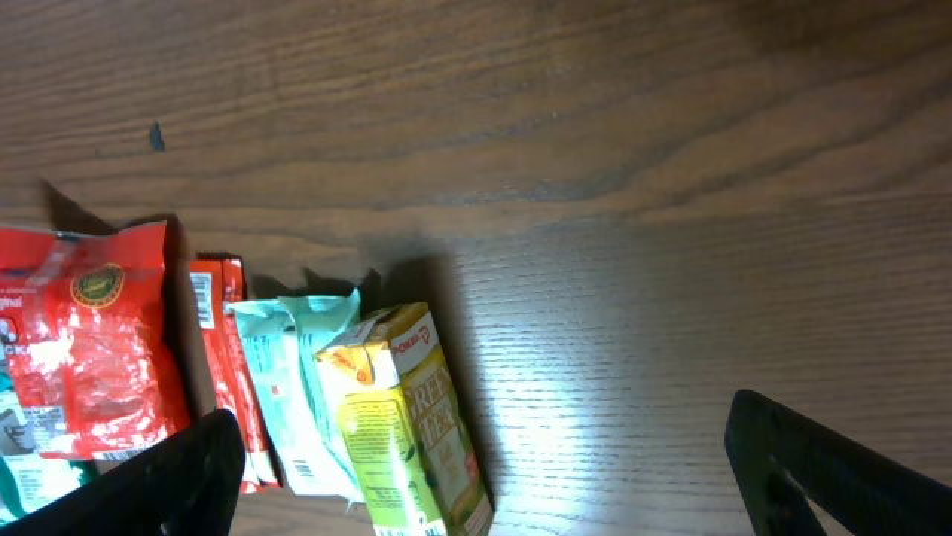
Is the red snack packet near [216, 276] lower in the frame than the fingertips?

no

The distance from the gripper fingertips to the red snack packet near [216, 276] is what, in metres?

approx. 0.240 m

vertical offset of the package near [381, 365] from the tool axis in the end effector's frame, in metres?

down 0.054 m

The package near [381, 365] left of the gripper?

yes

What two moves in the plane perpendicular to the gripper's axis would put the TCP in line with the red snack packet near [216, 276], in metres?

left 0.150 m / down 0.051 m

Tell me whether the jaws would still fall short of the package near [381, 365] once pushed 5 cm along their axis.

yes

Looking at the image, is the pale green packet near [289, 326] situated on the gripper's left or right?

left

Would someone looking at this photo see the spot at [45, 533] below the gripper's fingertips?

yes

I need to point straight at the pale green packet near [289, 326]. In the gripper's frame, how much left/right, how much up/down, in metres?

left 0.096 m / down 0.063 m

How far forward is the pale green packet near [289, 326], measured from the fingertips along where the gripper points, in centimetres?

approx. 14.4 cm

